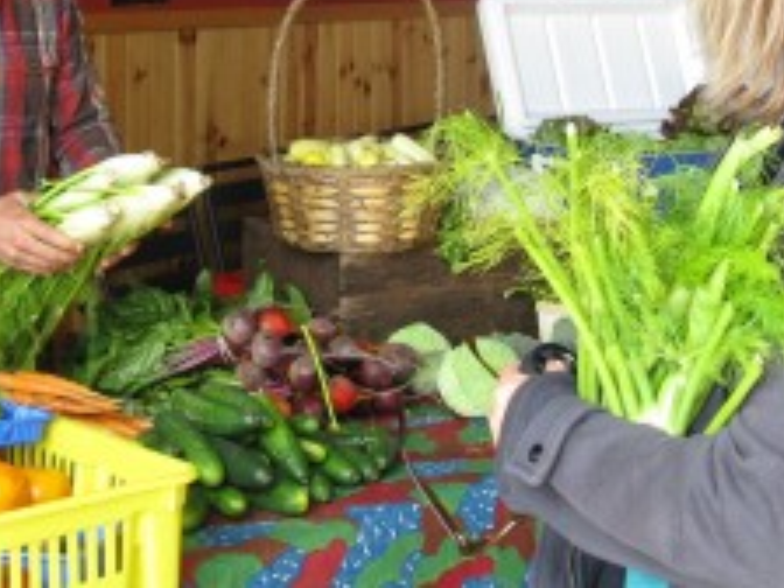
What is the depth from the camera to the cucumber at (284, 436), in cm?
222.9
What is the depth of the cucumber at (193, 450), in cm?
216.0
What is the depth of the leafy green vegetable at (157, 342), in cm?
263.1
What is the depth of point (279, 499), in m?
2.17
